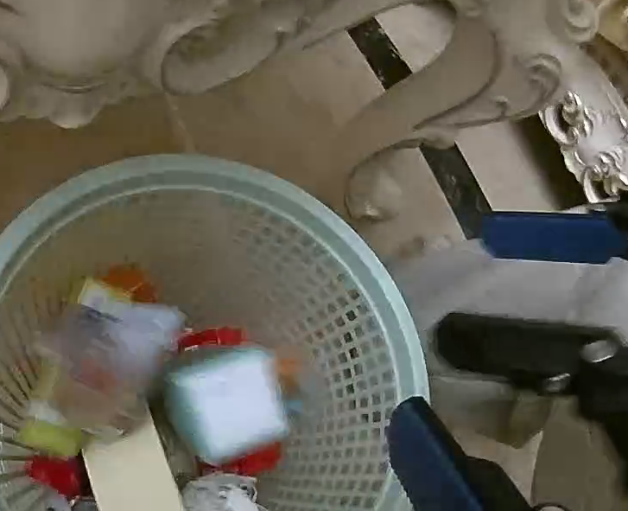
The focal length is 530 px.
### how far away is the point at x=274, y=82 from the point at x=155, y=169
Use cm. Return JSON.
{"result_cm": 44.6}

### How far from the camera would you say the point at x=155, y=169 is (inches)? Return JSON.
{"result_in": 10.7}

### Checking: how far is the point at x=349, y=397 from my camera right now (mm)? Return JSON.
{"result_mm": 333}

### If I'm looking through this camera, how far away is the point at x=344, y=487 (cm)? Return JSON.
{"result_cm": 29.4}

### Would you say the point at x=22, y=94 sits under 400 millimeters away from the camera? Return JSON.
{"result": true}

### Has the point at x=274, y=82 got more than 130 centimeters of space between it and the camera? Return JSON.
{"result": false}

